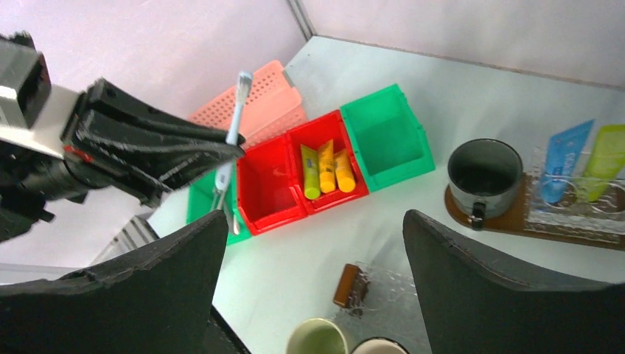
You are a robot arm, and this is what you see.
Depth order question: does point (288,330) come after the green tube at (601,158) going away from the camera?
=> yes
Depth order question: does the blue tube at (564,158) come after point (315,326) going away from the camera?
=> no
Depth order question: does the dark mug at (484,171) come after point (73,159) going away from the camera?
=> yes
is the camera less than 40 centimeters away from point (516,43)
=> no
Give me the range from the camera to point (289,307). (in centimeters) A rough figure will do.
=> That's 54 centimeters.
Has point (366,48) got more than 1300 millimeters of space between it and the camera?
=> no
